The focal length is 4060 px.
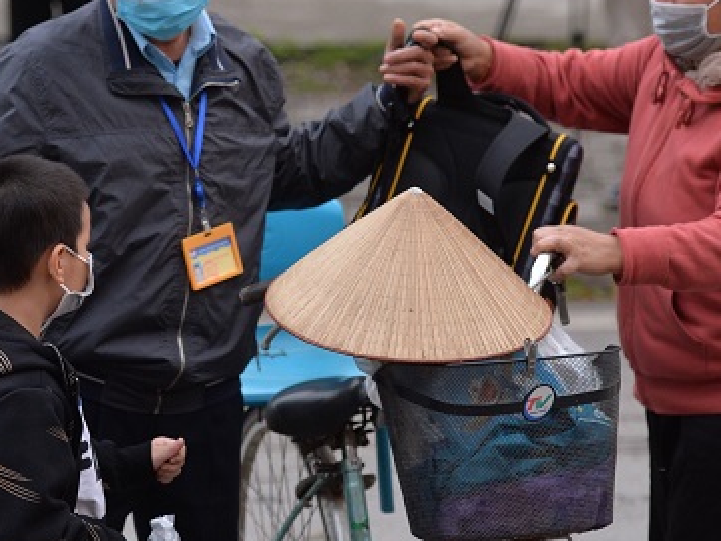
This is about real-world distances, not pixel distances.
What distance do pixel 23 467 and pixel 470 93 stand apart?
5.65ft

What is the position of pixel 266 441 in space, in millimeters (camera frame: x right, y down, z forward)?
(-201, 364, 8647)

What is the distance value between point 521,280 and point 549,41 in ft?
51.4

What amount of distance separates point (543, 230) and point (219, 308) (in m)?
1.05

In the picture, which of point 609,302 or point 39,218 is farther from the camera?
point 609,302

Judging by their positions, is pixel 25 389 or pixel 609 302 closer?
pixel 25 389

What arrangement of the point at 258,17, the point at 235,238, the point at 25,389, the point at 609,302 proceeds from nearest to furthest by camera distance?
the point at 25,389 → the point at 235,238 → the point at 609,302 → the point at 258,17

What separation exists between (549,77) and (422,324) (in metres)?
1.62

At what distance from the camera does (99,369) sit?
7256 millimetres

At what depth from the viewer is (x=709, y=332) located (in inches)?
277

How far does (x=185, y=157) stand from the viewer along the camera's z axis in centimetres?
727

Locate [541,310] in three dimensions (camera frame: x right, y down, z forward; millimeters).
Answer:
(285, 63, 6419)

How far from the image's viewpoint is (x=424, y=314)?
21.1 ft

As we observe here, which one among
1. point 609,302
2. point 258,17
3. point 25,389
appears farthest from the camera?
point 258,17

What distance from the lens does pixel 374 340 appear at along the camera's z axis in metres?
6.40

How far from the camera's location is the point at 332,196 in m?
7.93

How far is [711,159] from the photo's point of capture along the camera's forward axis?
6.95 metres

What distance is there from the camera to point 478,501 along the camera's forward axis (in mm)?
6465

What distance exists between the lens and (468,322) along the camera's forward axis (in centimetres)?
639

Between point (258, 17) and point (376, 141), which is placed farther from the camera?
point (258, 17)

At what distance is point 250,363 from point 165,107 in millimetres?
776

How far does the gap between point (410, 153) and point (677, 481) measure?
837 mm

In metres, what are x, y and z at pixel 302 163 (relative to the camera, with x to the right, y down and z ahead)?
(-0.11, -0.20, 7.80)
